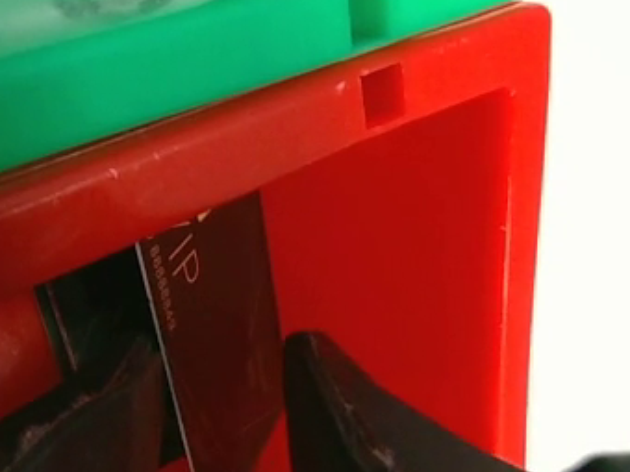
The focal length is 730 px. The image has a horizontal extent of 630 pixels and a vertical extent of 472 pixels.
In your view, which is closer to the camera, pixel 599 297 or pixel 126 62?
pixel 126 62

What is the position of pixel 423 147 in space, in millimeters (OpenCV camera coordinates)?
(18, -15, 125)

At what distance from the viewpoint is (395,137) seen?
129mm

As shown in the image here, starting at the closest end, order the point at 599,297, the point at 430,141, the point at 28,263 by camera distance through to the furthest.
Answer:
the point at 28,263, the point at 430,141, the point at 599,297

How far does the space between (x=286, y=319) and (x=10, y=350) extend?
6.7cm

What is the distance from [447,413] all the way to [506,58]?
7.4cm

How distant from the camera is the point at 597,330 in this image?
0.329 meters

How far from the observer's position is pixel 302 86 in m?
0.085

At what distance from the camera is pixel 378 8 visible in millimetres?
89

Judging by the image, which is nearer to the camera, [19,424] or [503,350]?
[19,424]

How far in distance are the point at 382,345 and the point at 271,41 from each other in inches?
3.55

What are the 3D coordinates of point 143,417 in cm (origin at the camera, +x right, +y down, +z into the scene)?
(-2.7, 2.8, 11.1)

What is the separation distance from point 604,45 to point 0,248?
0.810 feet

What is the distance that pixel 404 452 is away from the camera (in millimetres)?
80

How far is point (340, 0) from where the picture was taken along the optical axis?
0.279ft

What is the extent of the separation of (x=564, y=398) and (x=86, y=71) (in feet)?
1.003

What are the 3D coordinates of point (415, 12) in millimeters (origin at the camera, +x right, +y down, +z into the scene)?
(12, -28, 94)

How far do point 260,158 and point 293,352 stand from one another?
5.2cm

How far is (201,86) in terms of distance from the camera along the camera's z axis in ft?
0.250

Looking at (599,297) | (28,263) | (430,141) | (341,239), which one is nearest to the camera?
(28,263)

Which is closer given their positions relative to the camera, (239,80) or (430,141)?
(239,80)

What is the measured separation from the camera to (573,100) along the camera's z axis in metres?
0.263

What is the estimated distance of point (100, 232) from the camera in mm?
72
